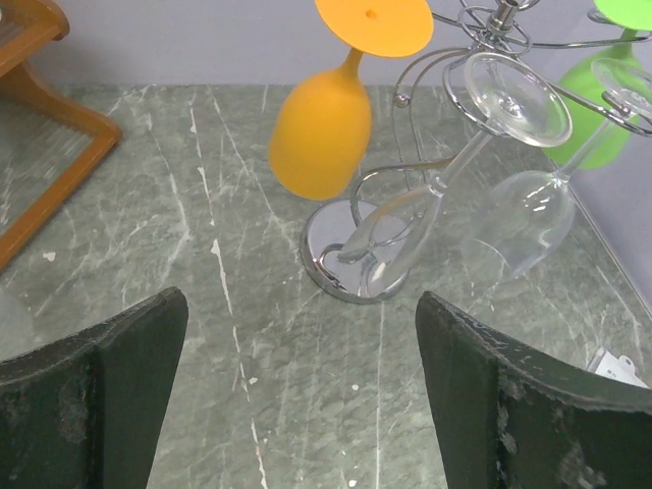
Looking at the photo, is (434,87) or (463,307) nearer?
(463,307)

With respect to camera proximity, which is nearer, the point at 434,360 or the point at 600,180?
the point at 434,360

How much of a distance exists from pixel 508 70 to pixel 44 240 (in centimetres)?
48.0

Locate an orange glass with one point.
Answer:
(324, 138)

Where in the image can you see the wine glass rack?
[346, 267]

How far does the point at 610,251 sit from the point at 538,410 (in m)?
0.759

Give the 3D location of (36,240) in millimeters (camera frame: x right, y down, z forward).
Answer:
(-318, -4, 473)

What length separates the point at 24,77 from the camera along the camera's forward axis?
0.516 m

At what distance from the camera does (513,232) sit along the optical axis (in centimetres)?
36.5

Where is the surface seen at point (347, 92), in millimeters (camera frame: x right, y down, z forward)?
(16, -109, 315)

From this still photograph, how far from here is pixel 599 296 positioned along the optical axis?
64.3 centimetres

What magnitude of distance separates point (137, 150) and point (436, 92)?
1.721 feet

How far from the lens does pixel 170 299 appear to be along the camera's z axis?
134 millimetres

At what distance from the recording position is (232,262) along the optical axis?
0.522 m

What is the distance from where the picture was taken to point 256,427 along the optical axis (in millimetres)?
435

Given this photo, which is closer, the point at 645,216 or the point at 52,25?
the point at 52,25

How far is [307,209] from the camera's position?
591 millimetres

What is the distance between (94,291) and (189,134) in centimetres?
25.3

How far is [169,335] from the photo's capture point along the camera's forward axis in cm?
13.1
